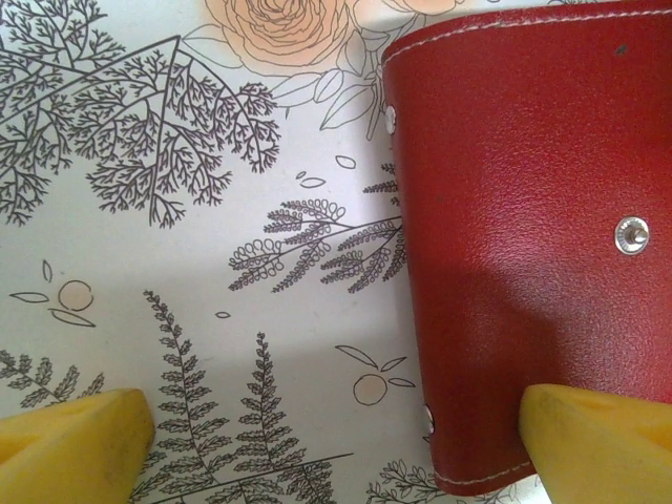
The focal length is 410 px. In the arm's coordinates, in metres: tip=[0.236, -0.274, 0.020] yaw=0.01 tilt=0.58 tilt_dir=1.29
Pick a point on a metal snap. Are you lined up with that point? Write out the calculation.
Metal snap: pixel (631, 233)
Going straight down, the gripper lands at: (341, 394)
Error right in the picture: about 0.062 m
Error up in the picture: about 0.036 m
Picture right, in the arm's axes = (cos(yaw), sin(yaw)) = (cos(0.01), sin(0.01)) = (1.000, 0.010)
Picture up, in the arm's axes = (-sin(yaw), cos(yaw)) = (-0.010, 1.000)
Move = error right * picture right + error up * picture up = 0.062 * (1.000, 0.010) + 0.036 * (-0.010, 1.000) = (0.062, 0.037) m
New position = tip + move = (0.236, -0.274) + (0.062, 0.037) = (0.298, -0.237) m
Length of the move = sqrt(0.062^2 + 0.037^2) = 0.072 m
Lined up (within 0.02 m)? 0.072 >= 0.02, so no
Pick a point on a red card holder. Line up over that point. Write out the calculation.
Red card holder: pixel (530, 114)
Going straight down, the gripper lands at: (341, 394)
Error right in the picture: about 0.038 m
Error up in the picture: about 0.062 m
Picture right, in the arm's axes = (cos(yaw), sin(yaw)) = (cos(0.01), sin(0.01)) = (1.000, 0.010)
Picture up, in the arm's axes = (-sin(yaw), cos(yaw)) = (-0.010, 1.000)
Move = error right * picture right + error up * picture up = 0.038 * (1.000, 0.010) + 0.062 * (-0.010, 1.000) = (0.037, 0.062) m
New position = tip + move = (0.236, -0.274) + (0.037, 0.062) = (0.273, -0.212) m
Length of the move = sqrt(0.037^2 + 0.062^2) = 0.072 m
Lined up before moving (within 0.02 m)? 0.072 >= 0.02, so no
